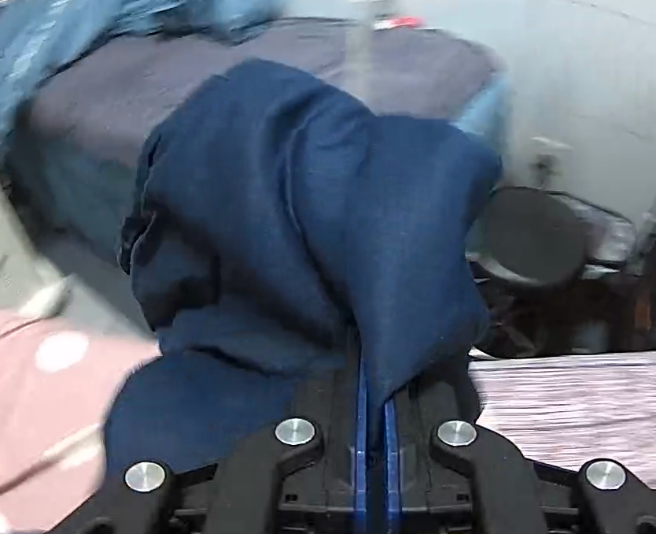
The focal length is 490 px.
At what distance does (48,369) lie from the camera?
61.0cm

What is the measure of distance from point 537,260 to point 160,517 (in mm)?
1085

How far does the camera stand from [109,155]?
117.9 cm

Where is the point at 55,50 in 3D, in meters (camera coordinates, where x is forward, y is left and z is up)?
(1.240, 0.873, 0.644)

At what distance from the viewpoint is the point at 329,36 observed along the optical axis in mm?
1278

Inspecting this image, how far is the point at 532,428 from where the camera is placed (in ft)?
1.713

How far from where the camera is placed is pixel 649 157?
1.072 meters

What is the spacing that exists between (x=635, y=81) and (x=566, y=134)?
0.857 feet

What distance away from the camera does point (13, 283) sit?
131.9 cm

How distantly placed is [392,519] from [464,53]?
115.8 cm

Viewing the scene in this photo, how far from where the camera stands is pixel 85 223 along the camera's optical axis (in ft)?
5.111

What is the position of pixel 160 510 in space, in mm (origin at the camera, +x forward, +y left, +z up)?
(68, 27, -39)

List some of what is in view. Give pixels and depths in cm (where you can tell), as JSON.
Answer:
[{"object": "cloth", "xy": [316, 205]}, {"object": "black stool", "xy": [536, 237], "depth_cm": 107.2}]

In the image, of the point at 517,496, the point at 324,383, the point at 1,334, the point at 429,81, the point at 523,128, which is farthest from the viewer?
the point at 523,128

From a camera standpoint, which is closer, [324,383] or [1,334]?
[324,383]

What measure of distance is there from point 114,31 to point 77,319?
0.968 m

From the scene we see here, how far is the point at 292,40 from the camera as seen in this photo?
4.176 ft
